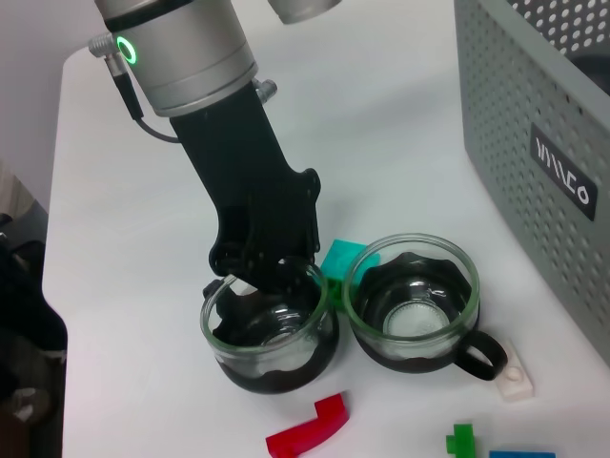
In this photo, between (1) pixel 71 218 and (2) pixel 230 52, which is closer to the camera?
(2) pixel 230 52

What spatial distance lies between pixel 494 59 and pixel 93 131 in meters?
0.434

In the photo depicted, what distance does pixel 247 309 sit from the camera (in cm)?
34.4

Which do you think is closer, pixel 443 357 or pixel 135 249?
pixel 443 357

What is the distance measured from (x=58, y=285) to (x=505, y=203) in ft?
1.131

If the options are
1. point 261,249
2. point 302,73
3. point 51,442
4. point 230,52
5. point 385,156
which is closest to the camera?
point 230,52

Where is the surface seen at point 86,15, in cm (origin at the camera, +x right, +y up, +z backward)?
(-27.2, 26.2, -70.7)

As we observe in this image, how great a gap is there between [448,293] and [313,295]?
8.6cm

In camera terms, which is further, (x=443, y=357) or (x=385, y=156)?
(x=385, y=156)

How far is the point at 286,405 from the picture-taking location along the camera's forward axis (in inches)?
13.69

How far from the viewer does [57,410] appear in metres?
1.378

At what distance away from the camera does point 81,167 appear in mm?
567

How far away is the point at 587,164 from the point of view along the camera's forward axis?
252mm

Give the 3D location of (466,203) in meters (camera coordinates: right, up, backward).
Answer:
(0.112, 0.020, -0.416)

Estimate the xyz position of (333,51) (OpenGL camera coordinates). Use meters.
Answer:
(0.023, 0.184, -0.590)

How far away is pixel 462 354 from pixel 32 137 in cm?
71.7

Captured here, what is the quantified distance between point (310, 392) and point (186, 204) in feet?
0.702

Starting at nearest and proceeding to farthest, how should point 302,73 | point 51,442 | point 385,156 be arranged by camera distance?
point 385,156 < point 302,73 < point 51,442

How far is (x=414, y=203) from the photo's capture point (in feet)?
1.406

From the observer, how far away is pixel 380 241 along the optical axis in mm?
369

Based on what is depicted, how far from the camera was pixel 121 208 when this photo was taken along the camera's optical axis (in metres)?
0.510

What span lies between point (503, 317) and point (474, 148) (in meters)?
0.126

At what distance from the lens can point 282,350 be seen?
0.303 meters
